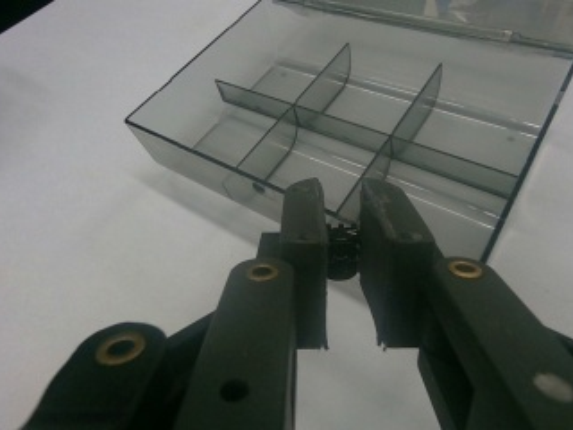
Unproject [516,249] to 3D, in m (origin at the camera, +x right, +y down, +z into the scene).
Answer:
(0.102, 0.016, 0.166)

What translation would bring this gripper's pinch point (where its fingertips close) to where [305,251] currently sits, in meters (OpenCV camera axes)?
(-0.012, -0.001, -0.031)

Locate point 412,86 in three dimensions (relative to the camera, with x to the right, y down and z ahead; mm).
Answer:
(77, -78, 230)

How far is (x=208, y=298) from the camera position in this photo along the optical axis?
186 mm

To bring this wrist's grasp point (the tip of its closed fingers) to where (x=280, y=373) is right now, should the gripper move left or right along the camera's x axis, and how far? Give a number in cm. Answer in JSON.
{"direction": "left", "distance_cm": 1.7}

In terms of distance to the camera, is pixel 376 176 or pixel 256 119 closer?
pixel 376 176

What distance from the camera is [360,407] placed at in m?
0.15

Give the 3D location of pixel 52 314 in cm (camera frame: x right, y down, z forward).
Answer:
(-11.6, 4.9, 20.0)

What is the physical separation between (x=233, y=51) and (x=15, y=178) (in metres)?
0.17

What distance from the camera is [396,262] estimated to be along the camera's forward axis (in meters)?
0.08

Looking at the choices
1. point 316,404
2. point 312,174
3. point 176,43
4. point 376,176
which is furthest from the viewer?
point 176,43

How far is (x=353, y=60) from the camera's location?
0.819ft

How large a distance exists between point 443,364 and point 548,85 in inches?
8.13

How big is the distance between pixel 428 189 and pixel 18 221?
238mm

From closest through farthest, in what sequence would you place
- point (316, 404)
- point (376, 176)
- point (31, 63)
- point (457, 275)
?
point (457, 275)
point (316, 404)
point (376, 176)
point (31, 63)

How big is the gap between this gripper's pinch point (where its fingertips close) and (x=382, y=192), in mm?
22

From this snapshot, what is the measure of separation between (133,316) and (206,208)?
0.07 metres

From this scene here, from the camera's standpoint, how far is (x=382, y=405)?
145mm

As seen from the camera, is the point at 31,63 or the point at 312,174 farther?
the point at 31,63

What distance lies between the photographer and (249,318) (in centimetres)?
6.3

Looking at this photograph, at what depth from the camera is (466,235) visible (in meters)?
0.17

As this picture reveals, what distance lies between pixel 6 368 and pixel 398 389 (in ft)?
0.58

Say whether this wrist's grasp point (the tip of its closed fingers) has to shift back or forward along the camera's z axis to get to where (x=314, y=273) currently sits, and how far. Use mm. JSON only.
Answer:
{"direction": "back", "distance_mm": 30}

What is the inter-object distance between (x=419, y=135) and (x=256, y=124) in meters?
0.10

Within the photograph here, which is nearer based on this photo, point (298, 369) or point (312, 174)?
point (298, 369)

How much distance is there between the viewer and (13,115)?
31.2 centimetres

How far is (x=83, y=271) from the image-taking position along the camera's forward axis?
0.691 ft
